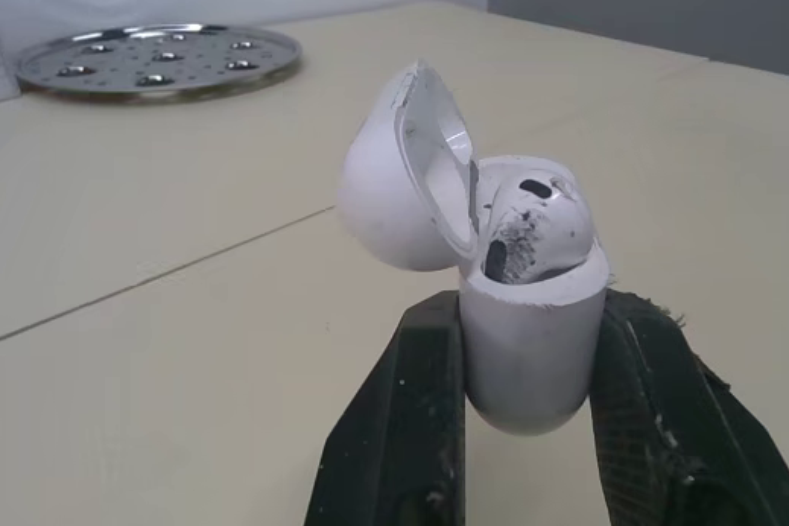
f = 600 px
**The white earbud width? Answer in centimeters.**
1.4 centimeters

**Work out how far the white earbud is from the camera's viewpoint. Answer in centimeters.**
7.4 centimeters

